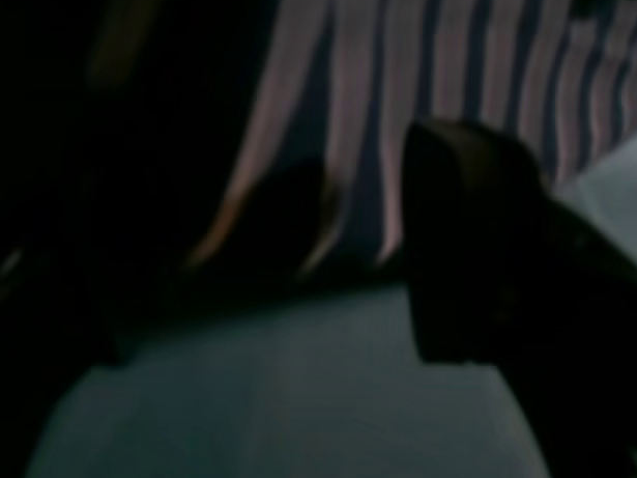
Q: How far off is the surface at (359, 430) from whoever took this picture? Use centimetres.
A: Around 16.2 cm.
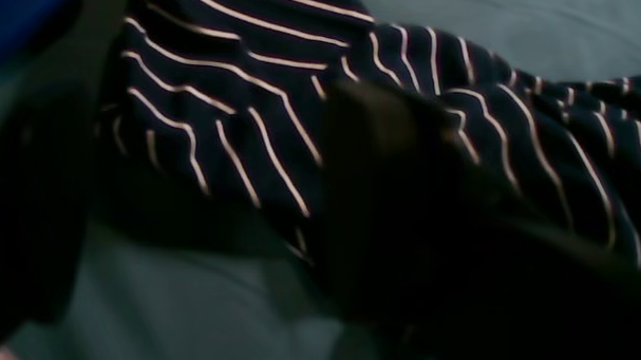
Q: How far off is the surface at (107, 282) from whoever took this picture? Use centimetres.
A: Around 35.5 cm.
